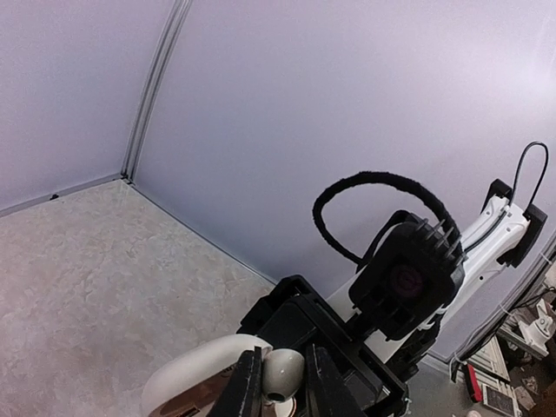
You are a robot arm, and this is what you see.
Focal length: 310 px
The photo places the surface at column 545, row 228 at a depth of 48.9 centimetres.
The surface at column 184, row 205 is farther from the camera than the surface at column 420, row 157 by 23.7 centimetres.
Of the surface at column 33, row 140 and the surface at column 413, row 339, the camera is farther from the surface at column 33, row 140.
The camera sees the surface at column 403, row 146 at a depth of 55.8 centimetres.
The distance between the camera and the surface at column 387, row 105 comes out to 54.7 centimetres.
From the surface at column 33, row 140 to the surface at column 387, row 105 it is 71.7 centimetres.
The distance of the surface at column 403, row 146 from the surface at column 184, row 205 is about 55.6 centimetres.
